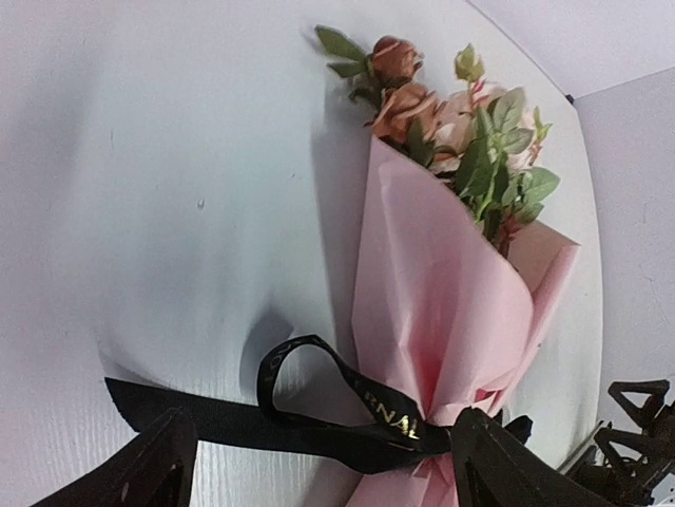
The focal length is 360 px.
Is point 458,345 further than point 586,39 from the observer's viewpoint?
No

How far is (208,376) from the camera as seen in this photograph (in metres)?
0.178

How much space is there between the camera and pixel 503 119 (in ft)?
0.778

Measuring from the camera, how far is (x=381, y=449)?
183mm

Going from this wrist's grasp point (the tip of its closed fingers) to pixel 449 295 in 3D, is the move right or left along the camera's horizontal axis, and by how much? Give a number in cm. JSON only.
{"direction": "right", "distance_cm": 5.9}

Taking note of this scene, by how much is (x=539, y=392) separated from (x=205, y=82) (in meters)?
0.489

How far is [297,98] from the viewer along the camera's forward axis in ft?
0.767

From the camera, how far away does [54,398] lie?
131 millimetres

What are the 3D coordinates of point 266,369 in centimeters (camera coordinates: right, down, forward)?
(-3.4, 6.6, 18.5)

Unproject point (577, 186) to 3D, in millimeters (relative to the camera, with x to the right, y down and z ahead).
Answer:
(471, -114, 561)

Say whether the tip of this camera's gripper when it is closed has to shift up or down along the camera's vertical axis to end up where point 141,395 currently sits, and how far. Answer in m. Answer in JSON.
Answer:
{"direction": "down", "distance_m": 0.023}

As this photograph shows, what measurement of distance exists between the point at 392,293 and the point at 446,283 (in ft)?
0.094

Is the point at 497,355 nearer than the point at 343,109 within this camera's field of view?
Yes

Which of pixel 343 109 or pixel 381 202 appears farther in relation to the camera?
pixel 343 109

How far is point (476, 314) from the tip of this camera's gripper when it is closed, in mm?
96

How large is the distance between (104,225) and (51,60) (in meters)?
0.107

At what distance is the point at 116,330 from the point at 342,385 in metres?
0.143

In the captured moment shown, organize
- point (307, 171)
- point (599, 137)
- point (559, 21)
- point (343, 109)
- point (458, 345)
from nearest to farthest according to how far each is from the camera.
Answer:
1. point (458, 345)
2. point (307, 171)
3. point (343, 109)
4. point (559, 21)
5. point (599, 137)

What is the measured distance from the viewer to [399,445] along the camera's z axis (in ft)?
0.578

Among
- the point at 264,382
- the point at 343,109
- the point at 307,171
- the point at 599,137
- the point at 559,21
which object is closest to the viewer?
the point at 264,382

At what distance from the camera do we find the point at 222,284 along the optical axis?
0.625ft

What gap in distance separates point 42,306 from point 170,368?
0.074 m

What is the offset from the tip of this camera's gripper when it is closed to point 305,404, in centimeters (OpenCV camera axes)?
(-1.5, 4.5, 11.4)

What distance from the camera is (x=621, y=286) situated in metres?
0.573

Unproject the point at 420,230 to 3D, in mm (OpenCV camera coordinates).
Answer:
(46, -8, 178)

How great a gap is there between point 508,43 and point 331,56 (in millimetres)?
413

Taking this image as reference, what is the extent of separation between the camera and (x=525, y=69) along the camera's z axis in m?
0.499
